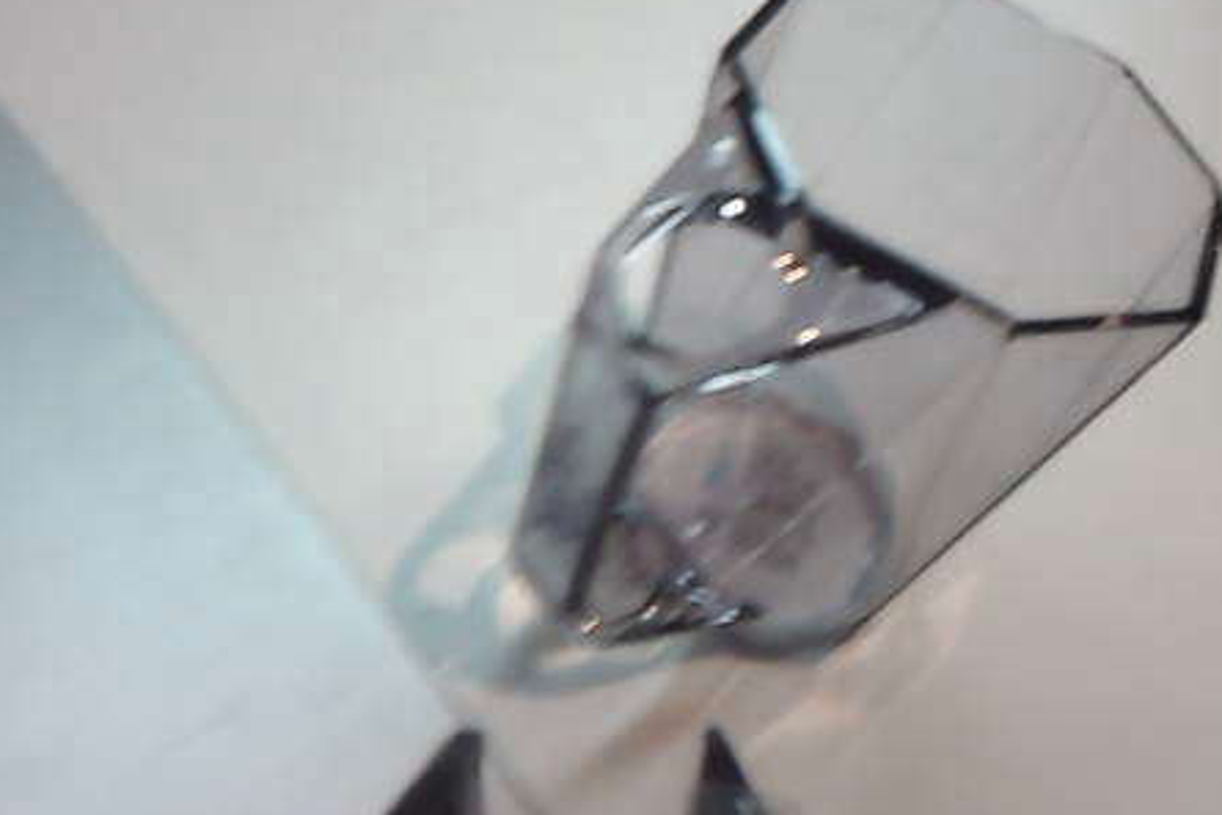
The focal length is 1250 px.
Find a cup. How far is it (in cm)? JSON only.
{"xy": [912, 304], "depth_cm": 15.9}
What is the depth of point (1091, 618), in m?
0.262
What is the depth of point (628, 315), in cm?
15.8
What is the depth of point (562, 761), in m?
0.207
